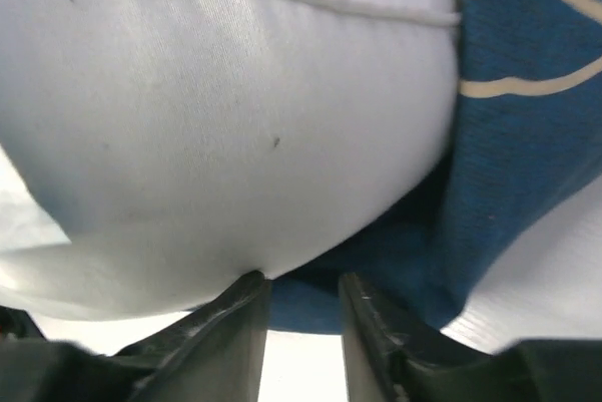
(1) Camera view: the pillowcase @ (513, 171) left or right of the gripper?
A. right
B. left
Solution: A. right
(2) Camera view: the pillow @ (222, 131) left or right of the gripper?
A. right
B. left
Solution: B. left
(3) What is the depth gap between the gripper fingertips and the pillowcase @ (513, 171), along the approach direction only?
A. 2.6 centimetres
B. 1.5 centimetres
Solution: B. 1.5 centimetres
